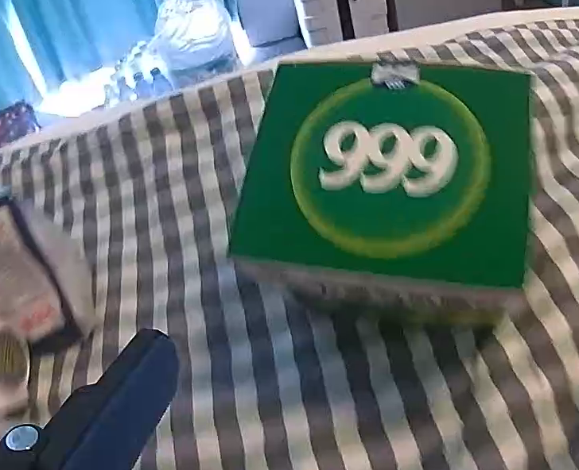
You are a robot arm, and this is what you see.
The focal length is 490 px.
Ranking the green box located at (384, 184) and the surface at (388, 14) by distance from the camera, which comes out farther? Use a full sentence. Between the green box located at (384, 184) and the surface at (388, 14), the one lying at greater depth is the surface at (388, 14).
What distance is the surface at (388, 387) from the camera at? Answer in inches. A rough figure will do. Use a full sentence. From the lens, the surface at (388, 387) is about 7 in away.
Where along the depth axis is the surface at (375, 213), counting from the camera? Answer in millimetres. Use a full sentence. The camera is separated from the surface at (375, 213) by 143 mm.
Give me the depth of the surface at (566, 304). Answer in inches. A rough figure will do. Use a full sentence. The surface at (566, 304) lies at roughly 7 in from the camera.
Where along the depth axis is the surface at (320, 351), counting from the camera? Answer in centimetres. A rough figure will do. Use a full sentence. The surface at (320, 351) is at a depth of 21 cm.
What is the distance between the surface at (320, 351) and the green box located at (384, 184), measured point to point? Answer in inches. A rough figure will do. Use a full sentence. The straight-line distance between the surface at (320, 351) and the green box located at (384, 184) is 4 in.
